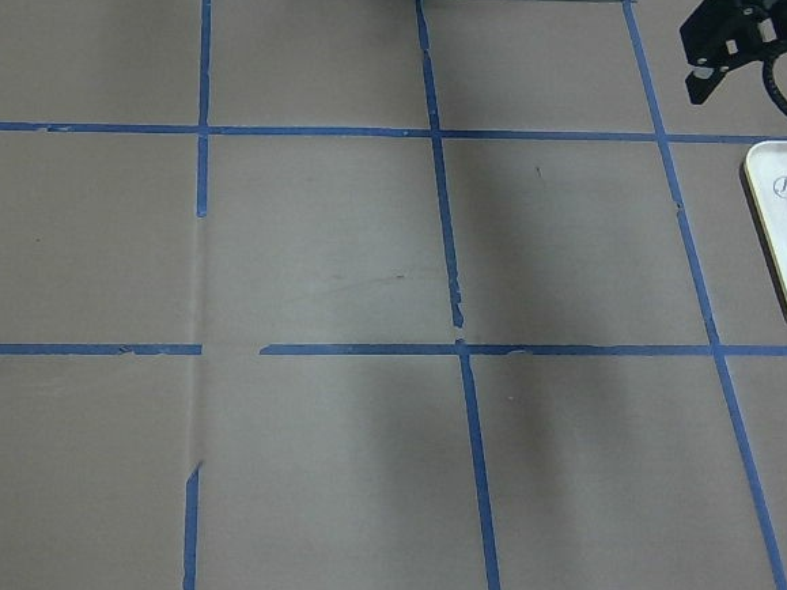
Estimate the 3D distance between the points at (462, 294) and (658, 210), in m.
0.229
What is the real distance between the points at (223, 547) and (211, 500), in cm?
3.9
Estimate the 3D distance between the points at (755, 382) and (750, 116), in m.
0.304
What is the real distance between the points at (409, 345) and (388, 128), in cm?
24.2
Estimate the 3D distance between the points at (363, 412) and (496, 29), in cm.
46.8
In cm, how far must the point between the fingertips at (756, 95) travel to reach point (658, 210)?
32.2
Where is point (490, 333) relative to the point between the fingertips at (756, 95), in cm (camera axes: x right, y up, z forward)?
-12.8, -19.1, 22.9
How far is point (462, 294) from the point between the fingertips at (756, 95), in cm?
33.1
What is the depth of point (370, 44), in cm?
103.5
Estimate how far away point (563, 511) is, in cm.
79.6
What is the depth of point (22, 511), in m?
0.776
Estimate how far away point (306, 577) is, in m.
0.763
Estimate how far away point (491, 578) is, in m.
0.766
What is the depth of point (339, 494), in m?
0.797
